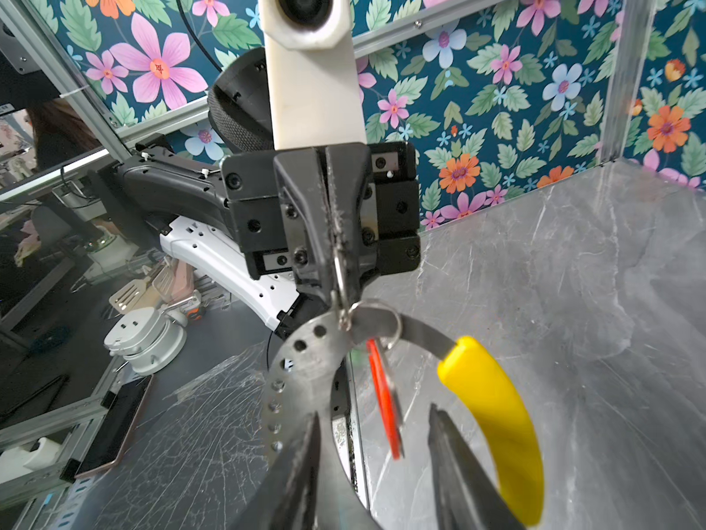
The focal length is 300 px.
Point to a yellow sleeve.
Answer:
(497, 413)

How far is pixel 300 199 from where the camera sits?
11.4 cm

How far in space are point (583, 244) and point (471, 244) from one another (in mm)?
200

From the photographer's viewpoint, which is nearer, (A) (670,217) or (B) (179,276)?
(A) (670,217)

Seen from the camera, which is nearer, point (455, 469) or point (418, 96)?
point (455, 469)

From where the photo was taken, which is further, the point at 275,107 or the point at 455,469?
the point at 275,107

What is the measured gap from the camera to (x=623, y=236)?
507 millimetres

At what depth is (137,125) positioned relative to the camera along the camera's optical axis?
563 mm

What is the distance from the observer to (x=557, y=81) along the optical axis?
61.2 cm

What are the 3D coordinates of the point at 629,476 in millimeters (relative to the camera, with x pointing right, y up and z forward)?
(295, -211, 302)

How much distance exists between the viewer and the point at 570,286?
476 mm

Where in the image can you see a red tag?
[383,399]

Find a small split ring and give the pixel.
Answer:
[376,321]

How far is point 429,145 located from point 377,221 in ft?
1.888

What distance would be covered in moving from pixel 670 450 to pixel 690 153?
0.559 meters

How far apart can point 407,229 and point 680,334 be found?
466mm

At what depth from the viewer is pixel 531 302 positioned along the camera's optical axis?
483 mm

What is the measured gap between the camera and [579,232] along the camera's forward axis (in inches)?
21.52

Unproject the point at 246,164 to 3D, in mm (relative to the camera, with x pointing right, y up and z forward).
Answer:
(-49, 45, 143)

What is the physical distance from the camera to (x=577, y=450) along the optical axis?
333 millimetres
